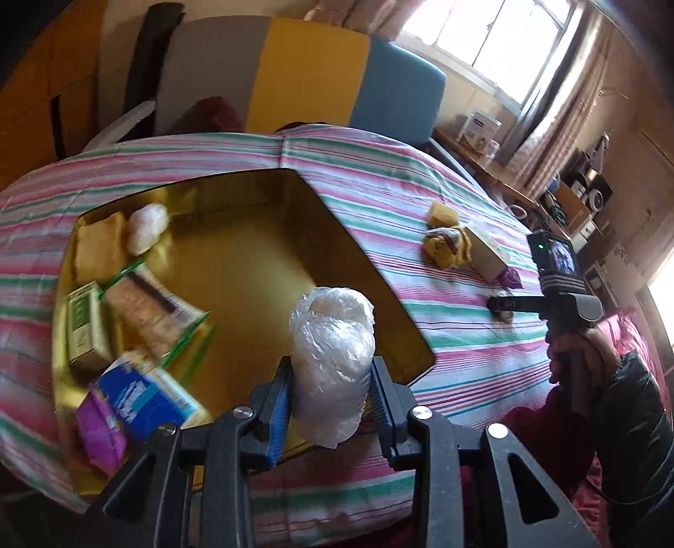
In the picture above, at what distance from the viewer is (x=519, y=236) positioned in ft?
1.926

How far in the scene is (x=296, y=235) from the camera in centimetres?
29.6

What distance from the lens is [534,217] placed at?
54.60 inches

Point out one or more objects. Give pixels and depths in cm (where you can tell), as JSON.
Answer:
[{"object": "dark sleeve", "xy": [632, 422]}, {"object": "blue box", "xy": [143, 398], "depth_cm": 12.8}, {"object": "purple packet", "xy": [101, 430]}, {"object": "gold tray", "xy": [261, 261], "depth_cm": 26.1}]

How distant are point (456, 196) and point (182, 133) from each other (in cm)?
90.7

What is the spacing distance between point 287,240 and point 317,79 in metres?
0.784

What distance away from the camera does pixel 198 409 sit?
14.4cm

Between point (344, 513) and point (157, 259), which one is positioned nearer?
point (344, 513)

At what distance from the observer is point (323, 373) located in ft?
0.324

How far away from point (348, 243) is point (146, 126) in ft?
3.187

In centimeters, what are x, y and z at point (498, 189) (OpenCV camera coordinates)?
(76.9, -48.6, 94.9)

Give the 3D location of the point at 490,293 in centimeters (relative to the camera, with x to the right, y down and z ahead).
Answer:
(25.4, -0.3, 36.1)

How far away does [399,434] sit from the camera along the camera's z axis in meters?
0.069

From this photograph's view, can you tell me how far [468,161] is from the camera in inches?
37.10

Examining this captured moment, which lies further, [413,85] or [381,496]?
[413,85]

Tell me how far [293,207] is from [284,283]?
110 millimetres

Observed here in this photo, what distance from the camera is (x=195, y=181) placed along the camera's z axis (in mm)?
238

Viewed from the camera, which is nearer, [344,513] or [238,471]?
[238,471]
